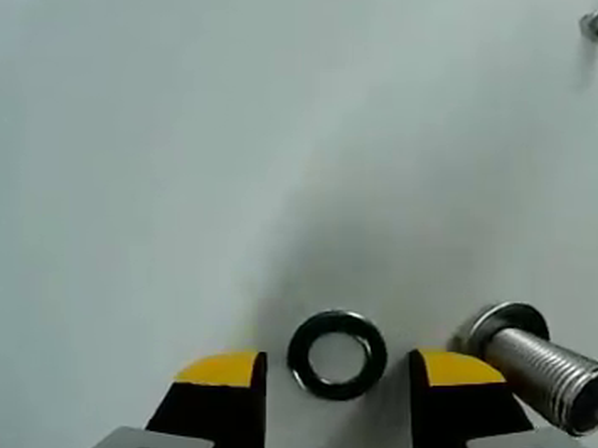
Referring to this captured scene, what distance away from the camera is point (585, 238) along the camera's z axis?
0.120 m

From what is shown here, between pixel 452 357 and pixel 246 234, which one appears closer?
pixel 452 357

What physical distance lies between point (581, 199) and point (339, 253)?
0.112 meters

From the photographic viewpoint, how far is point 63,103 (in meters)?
0.153

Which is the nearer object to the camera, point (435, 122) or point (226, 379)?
point (226, 379)

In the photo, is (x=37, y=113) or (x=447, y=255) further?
(x=37, y=113)

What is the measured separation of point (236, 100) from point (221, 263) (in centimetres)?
6.7

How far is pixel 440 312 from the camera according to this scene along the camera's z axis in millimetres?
127

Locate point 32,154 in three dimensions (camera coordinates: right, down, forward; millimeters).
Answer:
(-149, -34, 154)

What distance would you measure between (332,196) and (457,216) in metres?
0.049

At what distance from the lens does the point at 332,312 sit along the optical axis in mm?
129

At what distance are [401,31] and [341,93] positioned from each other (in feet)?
0.138

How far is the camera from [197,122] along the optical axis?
0.468ft

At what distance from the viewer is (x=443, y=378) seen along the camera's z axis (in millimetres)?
89

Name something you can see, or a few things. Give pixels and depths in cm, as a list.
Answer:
- washer (337,354): 13.0 cm
- threaded stud (539,366): 7.3 cm
- white counter (280,39): 14.1 cm

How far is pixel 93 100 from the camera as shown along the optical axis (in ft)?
0.494

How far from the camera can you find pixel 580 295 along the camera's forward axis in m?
0.119

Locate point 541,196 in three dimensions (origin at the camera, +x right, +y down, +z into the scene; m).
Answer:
(0.101, -0.010, 0.124)
